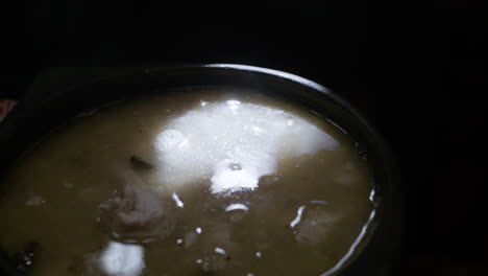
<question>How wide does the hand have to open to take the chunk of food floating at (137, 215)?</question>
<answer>4.0cm.</answer>
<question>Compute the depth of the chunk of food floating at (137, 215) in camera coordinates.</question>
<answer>35.4cm.</answer>
